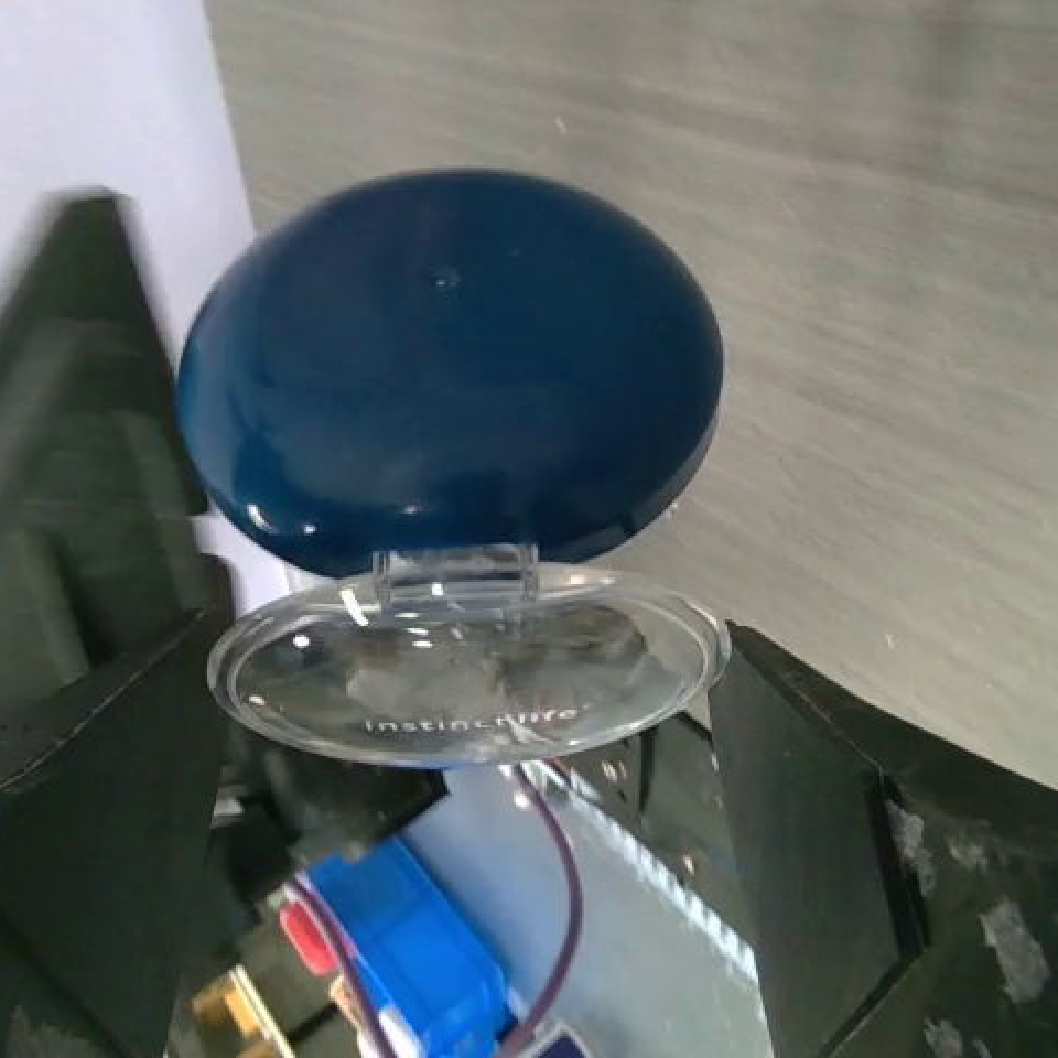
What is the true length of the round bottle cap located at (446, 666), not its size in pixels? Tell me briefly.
A ruler laid along the round bottle cap located at (446, 666) would read about 0.068 meters.
